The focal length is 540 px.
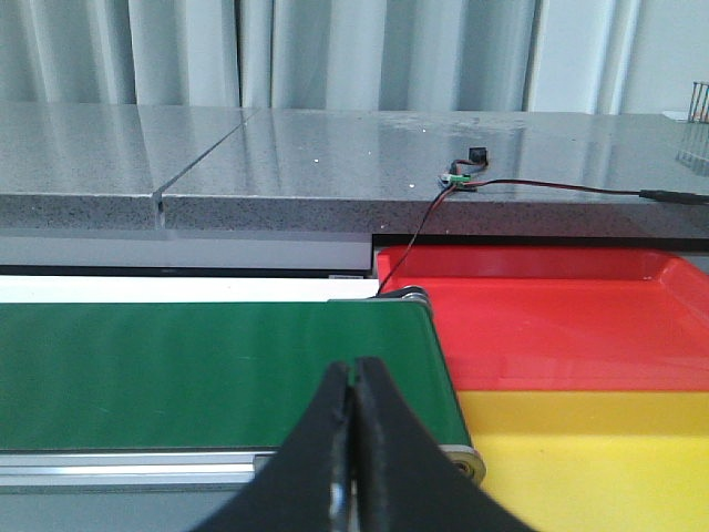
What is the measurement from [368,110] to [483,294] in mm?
718

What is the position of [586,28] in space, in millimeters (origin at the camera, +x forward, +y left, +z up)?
(1094, -467, 447)

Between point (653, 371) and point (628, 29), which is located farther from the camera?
point (628, 29)

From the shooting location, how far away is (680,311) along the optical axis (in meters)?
0.536

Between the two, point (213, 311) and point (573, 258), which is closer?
point (213, 311)

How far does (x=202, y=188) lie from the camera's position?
58.4 centimetres

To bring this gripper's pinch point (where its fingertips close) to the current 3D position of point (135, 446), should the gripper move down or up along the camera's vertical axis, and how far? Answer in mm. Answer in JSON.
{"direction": "down", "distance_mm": 64}

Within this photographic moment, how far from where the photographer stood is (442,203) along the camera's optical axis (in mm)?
559

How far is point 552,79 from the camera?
1138mm

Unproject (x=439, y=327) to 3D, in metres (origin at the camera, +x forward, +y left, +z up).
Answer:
(0.504, -0.081, -0.069)

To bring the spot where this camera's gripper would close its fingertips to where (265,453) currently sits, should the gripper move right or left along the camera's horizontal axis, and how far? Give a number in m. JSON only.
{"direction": "left", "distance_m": 0.046}

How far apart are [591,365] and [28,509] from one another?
40.3 centimetres

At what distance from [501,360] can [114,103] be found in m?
1.038

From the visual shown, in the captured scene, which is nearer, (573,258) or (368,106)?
(573,258)

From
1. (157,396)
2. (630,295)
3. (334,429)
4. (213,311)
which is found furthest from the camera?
(630,295)

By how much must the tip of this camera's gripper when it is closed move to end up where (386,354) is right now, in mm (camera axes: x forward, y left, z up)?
(232, -19, -32)

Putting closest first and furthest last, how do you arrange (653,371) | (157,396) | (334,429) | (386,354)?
(334,429)
(157,396)
(386,354)
(653,371)

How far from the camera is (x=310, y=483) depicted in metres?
0.070

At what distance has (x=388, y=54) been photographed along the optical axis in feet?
3.803

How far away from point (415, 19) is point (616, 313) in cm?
83.9

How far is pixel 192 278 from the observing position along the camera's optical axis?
1.990 ft

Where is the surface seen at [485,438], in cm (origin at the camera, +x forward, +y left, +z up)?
(37.4, -9.2, -12.6)

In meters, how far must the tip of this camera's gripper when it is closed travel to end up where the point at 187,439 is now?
0.193

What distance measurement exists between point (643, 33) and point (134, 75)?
1.036 meters

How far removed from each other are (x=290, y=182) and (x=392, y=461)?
55.2 cm

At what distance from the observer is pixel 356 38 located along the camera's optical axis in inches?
45.24

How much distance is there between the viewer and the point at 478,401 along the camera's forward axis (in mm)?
374
